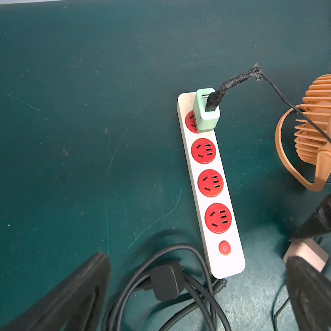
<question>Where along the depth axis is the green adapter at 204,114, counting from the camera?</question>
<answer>~224 millimetres</answer>
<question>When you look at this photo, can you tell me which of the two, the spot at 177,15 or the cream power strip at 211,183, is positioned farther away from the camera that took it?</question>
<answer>The spot at 177,15</answer>
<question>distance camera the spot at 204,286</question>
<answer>~243 millimetres</answer>
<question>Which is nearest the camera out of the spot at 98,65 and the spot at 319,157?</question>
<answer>The spot at 319,157</answer>
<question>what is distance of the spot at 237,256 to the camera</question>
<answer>~223 millimetres</answer>
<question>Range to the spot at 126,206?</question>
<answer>~274 millimetres</answer>
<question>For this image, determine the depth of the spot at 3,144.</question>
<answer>~303 millimetres</answer>
